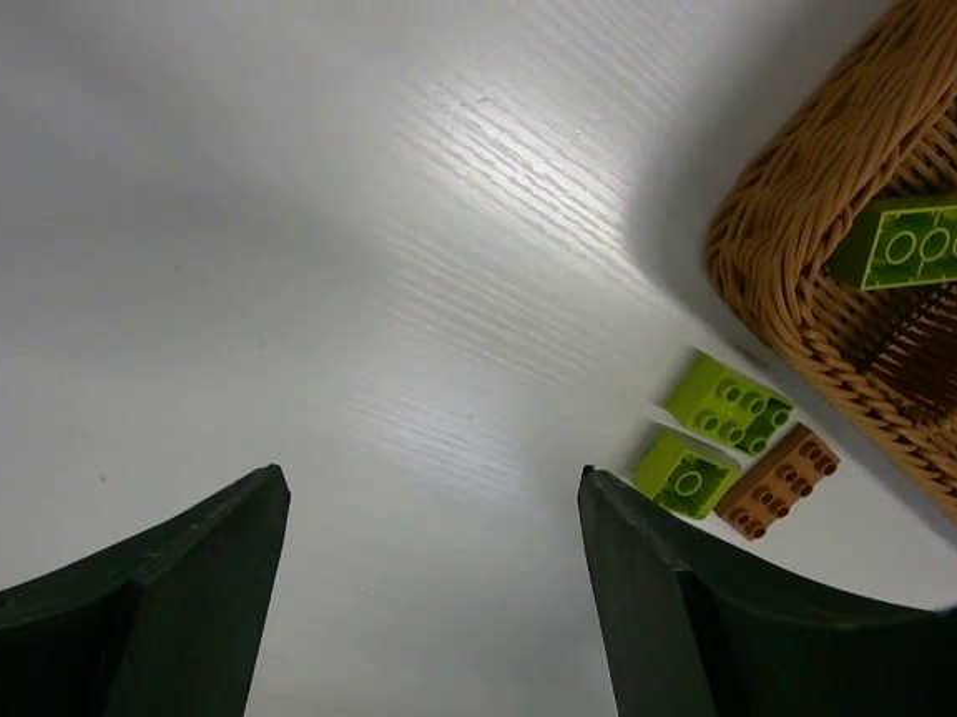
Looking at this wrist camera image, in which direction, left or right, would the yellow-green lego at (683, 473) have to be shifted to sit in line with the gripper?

left

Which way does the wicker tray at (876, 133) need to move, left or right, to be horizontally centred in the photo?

left

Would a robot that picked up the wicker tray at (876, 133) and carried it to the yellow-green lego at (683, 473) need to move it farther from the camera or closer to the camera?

farther

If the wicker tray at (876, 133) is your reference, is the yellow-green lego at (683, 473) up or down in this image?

down

